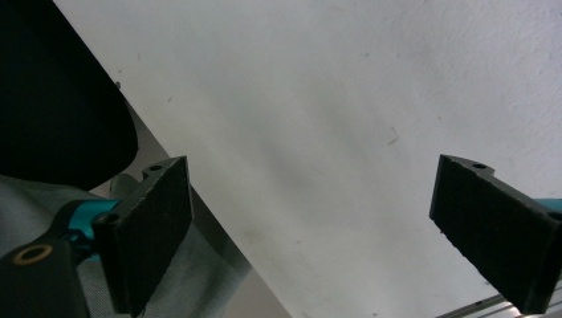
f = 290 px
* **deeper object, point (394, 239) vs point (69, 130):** point (69, 130)
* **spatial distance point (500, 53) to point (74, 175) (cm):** 34.6
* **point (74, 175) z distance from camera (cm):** 28.4
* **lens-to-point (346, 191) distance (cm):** 15.1
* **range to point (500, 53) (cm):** 12.9
